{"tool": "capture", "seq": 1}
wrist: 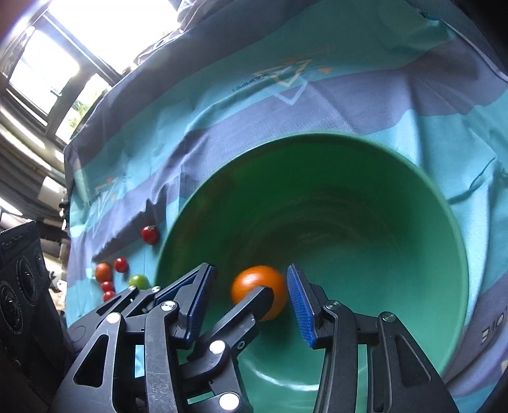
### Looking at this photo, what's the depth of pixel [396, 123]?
6.9in

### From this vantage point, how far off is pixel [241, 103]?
12.5in

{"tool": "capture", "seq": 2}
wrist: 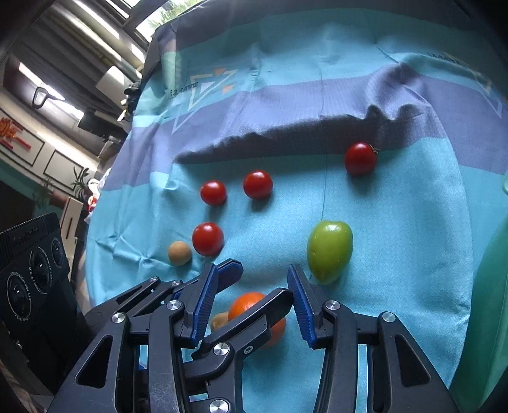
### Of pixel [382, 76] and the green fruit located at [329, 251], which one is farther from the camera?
Pixel [382, 76]

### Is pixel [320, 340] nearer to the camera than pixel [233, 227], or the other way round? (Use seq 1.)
Pixel [320, 340]

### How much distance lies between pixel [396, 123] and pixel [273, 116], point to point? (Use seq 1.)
7.0in

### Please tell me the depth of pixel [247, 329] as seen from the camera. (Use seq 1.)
3.2in

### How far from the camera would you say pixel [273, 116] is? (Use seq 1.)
10.5in

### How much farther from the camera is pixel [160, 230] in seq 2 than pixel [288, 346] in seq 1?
2.5in

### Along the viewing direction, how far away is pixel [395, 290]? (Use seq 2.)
4.2in

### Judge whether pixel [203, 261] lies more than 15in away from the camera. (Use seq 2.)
No

